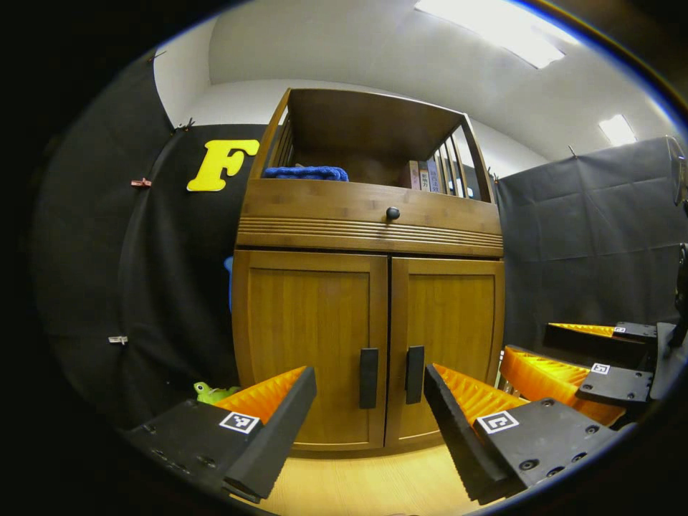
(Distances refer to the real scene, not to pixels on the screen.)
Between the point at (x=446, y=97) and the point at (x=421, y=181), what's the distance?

About 1748 millimeters.

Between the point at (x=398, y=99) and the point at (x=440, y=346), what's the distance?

About 821 millimeters.

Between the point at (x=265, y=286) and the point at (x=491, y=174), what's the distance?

About 1837 millimeters.

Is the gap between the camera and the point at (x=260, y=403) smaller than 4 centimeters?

no

